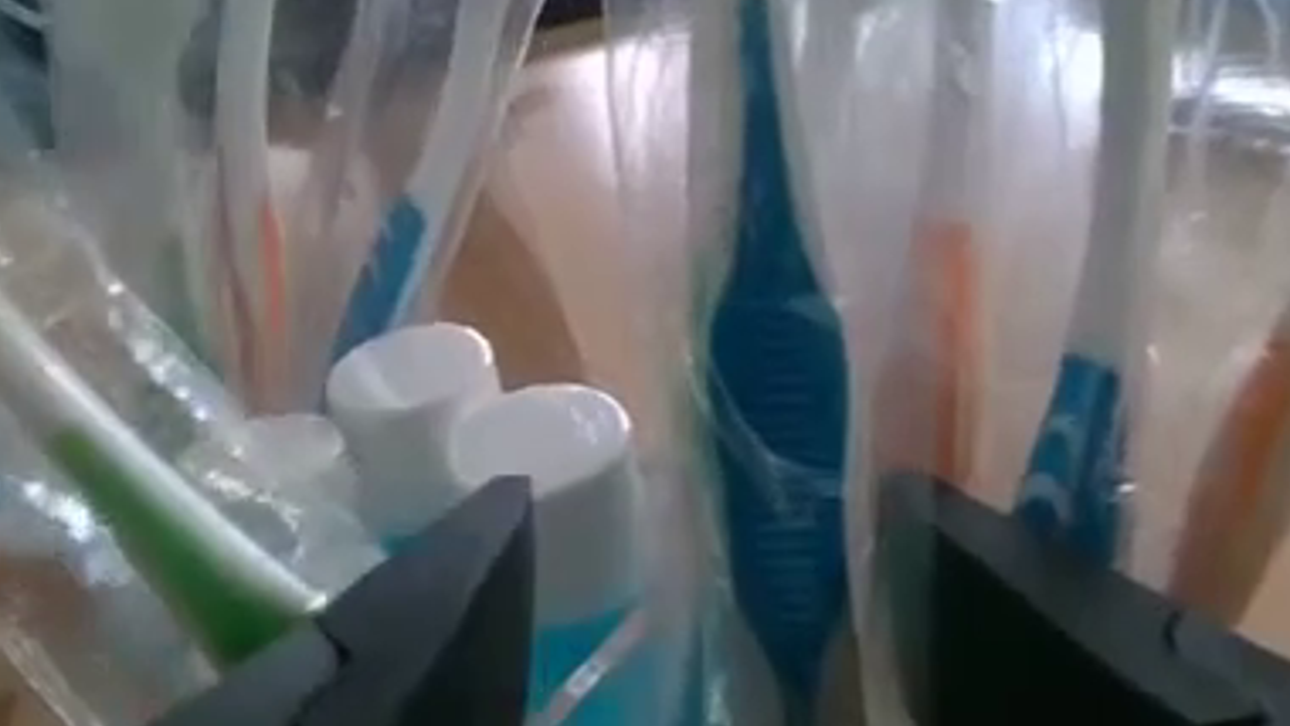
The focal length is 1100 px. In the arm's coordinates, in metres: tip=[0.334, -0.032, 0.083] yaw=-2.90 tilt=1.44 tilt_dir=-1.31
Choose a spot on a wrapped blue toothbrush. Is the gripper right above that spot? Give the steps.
Wrapped blue toothbrush: pixel (775, 398)
Going straight down, the gripper lands at: (723, 509)
Offset right in the image: about 0.007 m
Offset up in the image: about -0.006 m (measured parallel to the ground, though from here the point appears above the landing spot)
Image right, in the arm's axes = (cos(yaw), sin(yaw)) = (cos(-2.90), sin(-2.90)) = (-0.971, -0.239)
Image up, in the arm's axes = (-sin(yaw), cos(yaw)) = (0.239, -0.971)
Move = offset right * image right + offset up * image up = 0.007 * (-0.971, -0.239) + (-0.006) * (0.239, -0.971) = (-0.008, 0.004) m
New position = tip + move = (0.334, -0.032) + (-0.008, 0.004) = (0.326, -0.028) m
Length of the move = sqrt((-0.008)^2 + 0.004^2) = 0.009 m
Lined up (within 0.02 m)? 0.009 < 0.02, so yes
